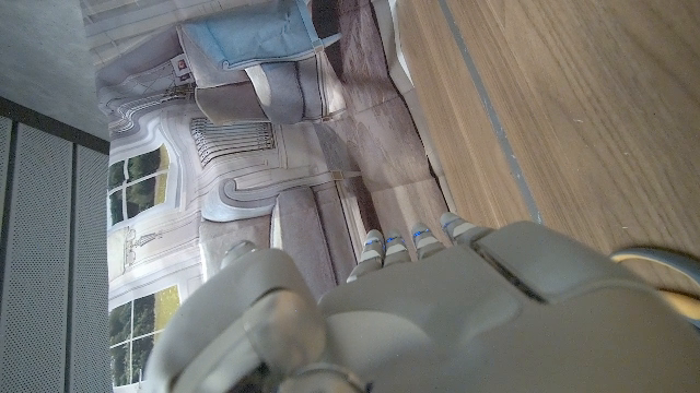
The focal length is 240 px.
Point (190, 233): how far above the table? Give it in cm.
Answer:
57.4
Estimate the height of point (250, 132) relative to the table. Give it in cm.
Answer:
41.7
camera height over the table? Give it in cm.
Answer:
17.2
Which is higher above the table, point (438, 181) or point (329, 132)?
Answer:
point (329, 132)
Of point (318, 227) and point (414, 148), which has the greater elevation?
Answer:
point (318, 227)
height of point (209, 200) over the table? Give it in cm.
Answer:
51.9
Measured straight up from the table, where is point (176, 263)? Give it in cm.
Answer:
61.0
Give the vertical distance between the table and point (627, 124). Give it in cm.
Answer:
0.0
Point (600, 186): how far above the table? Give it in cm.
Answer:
0.0
